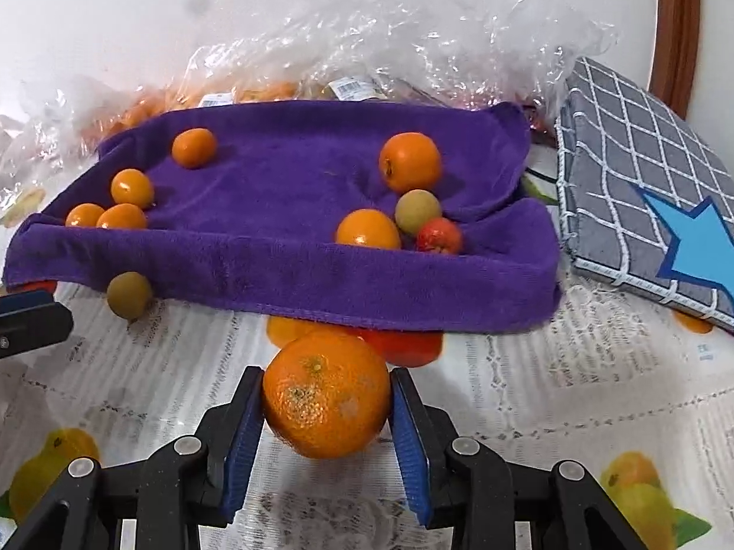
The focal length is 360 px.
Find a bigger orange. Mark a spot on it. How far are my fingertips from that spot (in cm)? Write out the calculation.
Where the fingertips would meet: pixel (329, 384), depth: about 12.9 cm
Bigger orange: pixel (327, 392), depth: about 9.7 cm
Forward = object depth - fingertip depth = 9.7 - 12.9 = -3.2 cm
Right of the fingertips: about -0.1 cm
Down from the fingertips: about -0.6 cm
Distance = sqrt(forward^2 + right^2 + down^2) = sqrt((-3.2)^2 + (-0.1)^2 + (-0.6)^2) = 3.3 cm
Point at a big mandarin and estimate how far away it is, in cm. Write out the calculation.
Location: (367, 227)
Edge pixels: (340, 224), (397, 231)
Apparent size = sqrt((397 - 340)^2 + (231 - 224)^2) = 57 px
Real size: about 2.8 cm
Depth = focal length * real size / apparent size = 360 * 2.8 / 57 = 17.7 cm
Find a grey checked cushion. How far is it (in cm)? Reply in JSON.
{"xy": [622, 142], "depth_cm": 22.9}
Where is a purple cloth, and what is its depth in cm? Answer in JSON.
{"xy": [216, 219], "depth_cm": 23.3}
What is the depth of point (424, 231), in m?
0.174
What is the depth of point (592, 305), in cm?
16.1
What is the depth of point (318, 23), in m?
0.351
